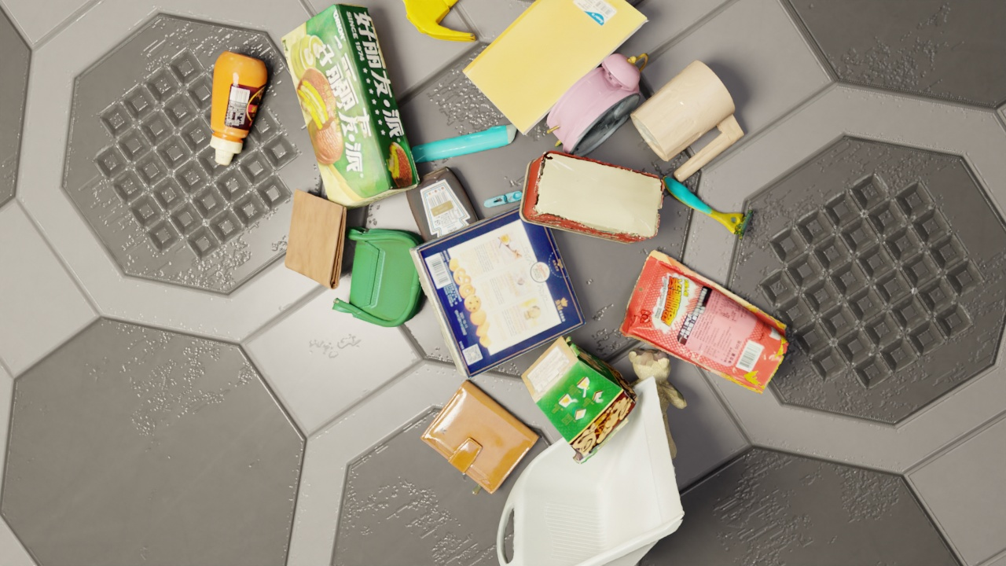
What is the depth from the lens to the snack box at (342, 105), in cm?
93.5
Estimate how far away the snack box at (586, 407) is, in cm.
93.4
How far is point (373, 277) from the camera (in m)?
0.940
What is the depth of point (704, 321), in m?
0.915
